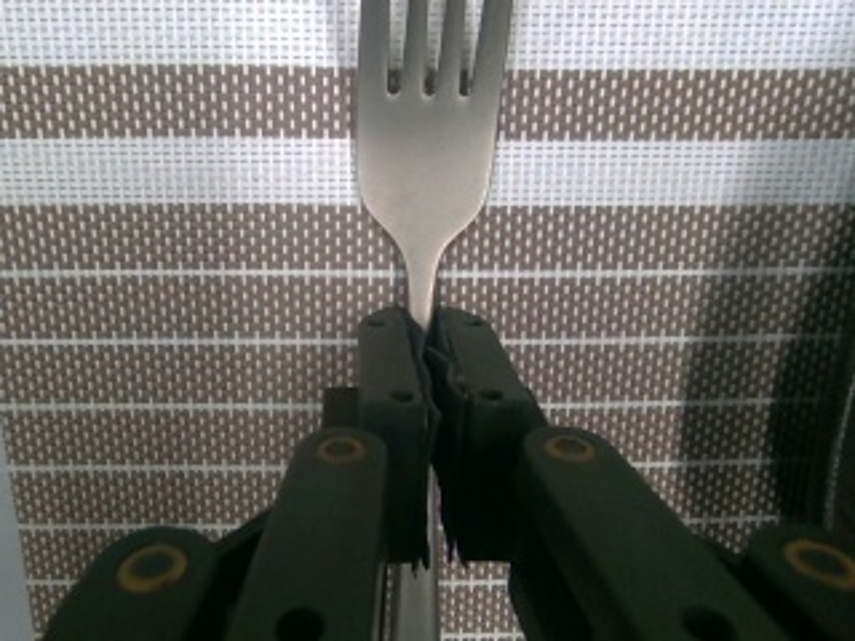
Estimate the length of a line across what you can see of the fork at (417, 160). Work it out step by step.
Real size ≈ 2.3 cm
Edge pixels: (355, 155), (491, 166)
Size in the image = √((491 − 355)² + (166 − 155)²) = 136 px
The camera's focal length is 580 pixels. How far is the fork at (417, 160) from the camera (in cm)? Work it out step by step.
Distance = focal length × real size / size in the image = 580 × 2.3 / 136 = 9.8 cm
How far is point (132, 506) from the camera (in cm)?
11.7
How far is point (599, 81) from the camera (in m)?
0.098
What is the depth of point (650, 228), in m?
0.105
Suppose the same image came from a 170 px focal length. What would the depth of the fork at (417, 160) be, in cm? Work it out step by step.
Distance = focal length × real size / size in the image = 170 × 2.3 / 136 = 2.9 cm
